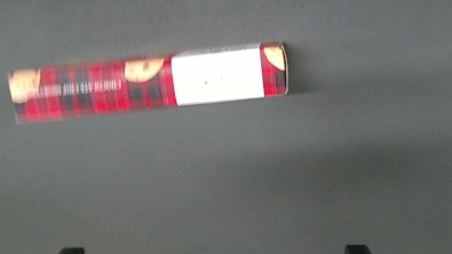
What does the red cookie box near (149, 82) measure lengthwise? [centimeters] Answer in a sentence. Answer: Measured end to end, the red cookie box near (149, 82) is approximately 23.1 centimeters.
narrower than 10 centimeters, the red cookie box near (149, 82)? Answer: yes
Checking: how far is the red cookie box near (149, 82) from my camera right now? [centimeters] Answer in a sentence. Answer: The image puts the red cookie box near (149, 82) at a depth of 36.2 centimeters.
